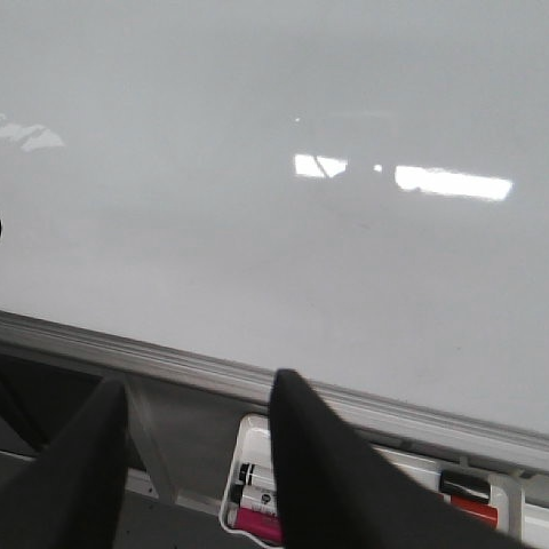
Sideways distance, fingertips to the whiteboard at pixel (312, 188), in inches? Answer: 2.2 inches to the right.
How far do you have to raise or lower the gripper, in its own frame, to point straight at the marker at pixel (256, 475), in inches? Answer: 8.8 inches down.
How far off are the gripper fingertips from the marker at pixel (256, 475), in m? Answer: Approximately 0.329 metres.
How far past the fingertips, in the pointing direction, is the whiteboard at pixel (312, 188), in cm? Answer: Approximately 17.0 centimetres.
